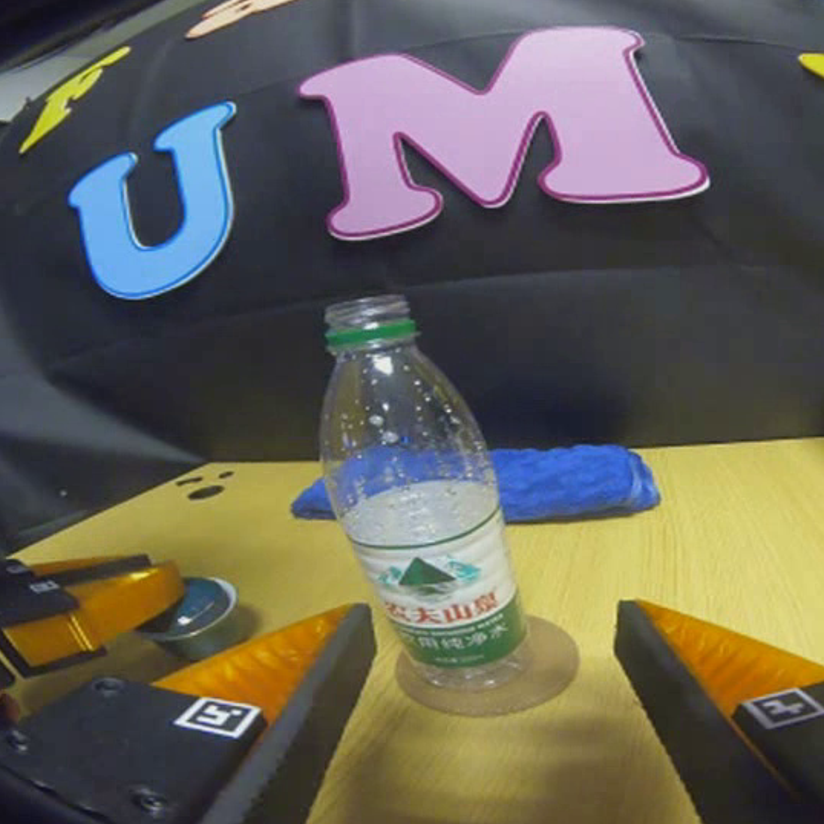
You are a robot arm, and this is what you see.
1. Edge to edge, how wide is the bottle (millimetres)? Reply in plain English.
The breadth of the bottle is about 66 mm.
